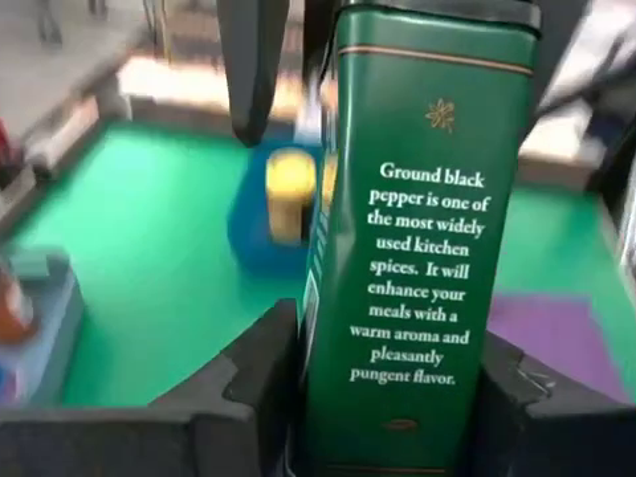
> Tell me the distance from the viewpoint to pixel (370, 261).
0.063 m.
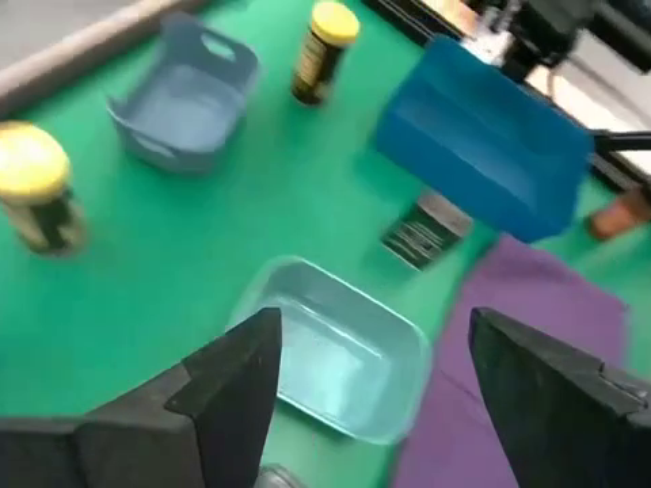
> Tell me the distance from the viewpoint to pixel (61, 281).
0.360 m.
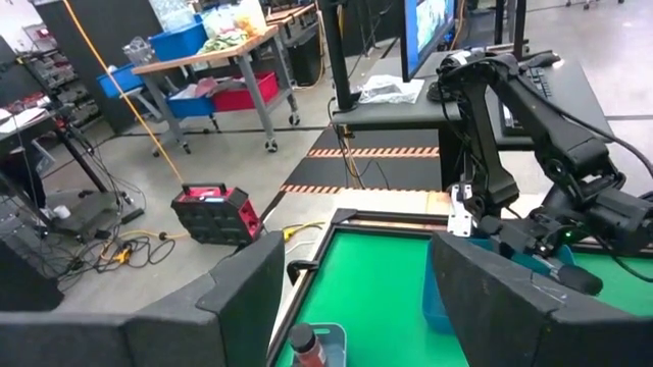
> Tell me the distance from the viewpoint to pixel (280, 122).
3.778 m.
